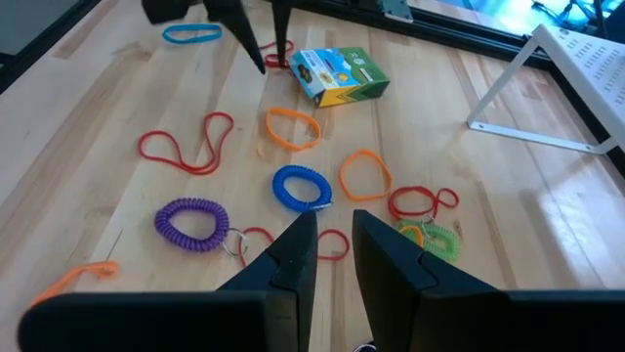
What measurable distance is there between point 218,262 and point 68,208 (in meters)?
0.121

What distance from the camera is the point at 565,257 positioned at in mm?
320

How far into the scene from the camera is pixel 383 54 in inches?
18.97

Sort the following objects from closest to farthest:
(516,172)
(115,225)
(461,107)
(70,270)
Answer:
(70,270), (115,225), (516,172), (461,107)

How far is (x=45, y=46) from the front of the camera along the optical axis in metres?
0.338

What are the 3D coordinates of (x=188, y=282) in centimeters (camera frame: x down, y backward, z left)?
(7.7, -22.9, 8.8)

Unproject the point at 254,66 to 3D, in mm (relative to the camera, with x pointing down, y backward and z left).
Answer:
(-134, -395, 70)

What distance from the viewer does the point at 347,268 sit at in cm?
26.2

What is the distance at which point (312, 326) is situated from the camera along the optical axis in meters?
0.229

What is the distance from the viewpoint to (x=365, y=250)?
0.295 feet

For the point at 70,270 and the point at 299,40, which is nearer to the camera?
the point at 70,270

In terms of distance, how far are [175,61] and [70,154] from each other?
161mm

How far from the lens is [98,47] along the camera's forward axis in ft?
1.166

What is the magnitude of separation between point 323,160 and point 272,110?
8.3 centimetres

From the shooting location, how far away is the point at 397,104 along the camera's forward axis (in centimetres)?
41.4

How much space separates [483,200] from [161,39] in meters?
0.420

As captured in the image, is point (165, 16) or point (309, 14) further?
point (309, 14)
